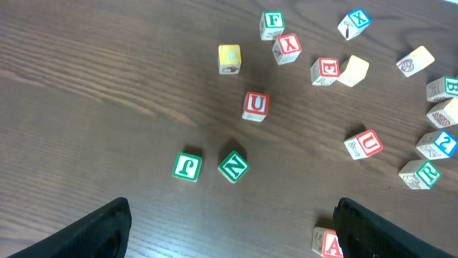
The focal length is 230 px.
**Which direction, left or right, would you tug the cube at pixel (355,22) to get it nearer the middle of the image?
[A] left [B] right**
A

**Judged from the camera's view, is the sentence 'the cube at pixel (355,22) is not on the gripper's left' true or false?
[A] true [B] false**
A

